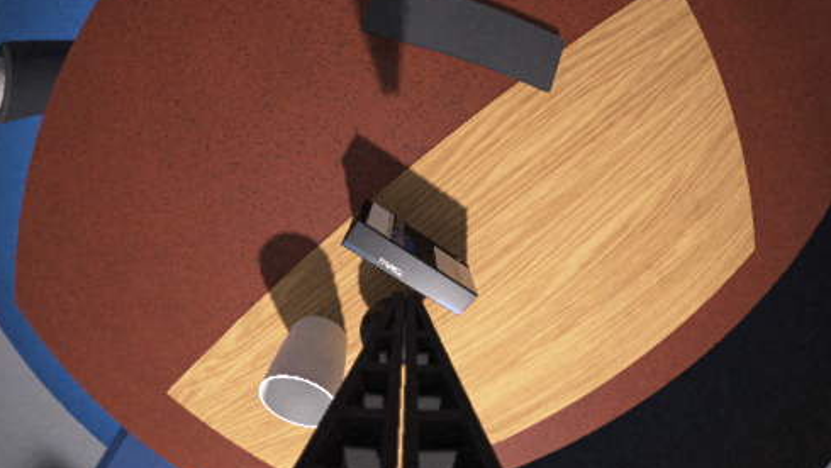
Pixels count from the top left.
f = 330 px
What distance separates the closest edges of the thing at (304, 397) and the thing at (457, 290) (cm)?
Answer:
6.9 cm
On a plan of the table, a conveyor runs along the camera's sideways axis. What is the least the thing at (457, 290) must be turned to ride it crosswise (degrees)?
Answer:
52 deg
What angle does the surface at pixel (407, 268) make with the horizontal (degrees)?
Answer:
0 deg
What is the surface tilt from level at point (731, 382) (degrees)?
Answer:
90 deg
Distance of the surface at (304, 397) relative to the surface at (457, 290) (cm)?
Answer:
12.9 cm
